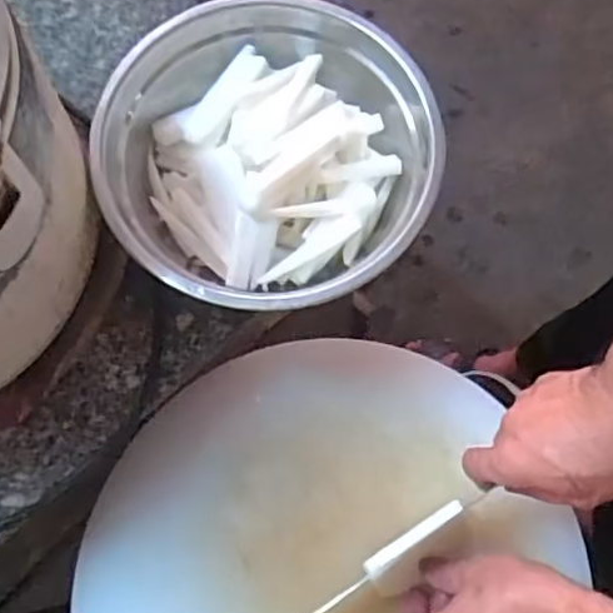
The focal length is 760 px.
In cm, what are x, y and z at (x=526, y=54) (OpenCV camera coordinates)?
(46.2, -53.0, 155.5)

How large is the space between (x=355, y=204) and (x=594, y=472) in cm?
22.9

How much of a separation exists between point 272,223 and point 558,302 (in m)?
0.972

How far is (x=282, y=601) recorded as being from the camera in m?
0.556

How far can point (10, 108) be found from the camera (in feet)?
1.205

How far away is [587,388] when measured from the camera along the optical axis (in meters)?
0.444

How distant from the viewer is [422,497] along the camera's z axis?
1.926 ft

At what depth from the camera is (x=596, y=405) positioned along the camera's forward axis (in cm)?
42.8

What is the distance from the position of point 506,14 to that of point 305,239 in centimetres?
129.3

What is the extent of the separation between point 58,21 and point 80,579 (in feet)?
1.448

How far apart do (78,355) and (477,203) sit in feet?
3.487

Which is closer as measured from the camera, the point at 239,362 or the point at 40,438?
the point at 40,438

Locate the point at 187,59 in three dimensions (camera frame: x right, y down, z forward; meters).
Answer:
(-0.087, -0.183, 0.554)

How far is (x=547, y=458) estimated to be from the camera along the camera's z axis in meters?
0.444

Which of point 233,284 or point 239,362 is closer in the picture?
point 233,284

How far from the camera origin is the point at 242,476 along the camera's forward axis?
58.9 centimetres

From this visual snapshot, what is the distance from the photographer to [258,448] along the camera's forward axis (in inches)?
23.54

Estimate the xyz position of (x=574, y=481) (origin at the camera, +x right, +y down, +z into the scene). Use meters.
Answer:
(0.156, 0.100, 0.436)

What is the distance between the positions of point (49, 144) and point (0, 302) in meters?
0.091

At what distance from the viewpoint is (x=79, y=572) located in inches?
22.13
